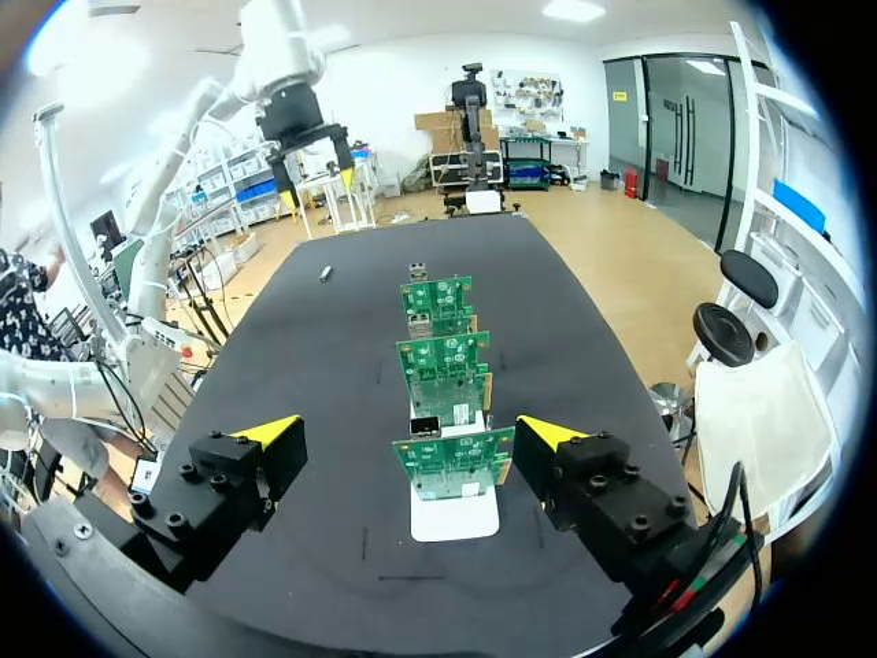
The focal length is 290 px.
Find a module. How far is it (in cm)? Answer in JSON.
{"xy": [446, 377], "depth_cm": 22.7}
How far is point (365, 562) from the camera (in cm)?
19.0
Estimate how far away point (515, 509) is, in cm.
21.6
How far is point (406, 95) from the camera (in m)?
2.808
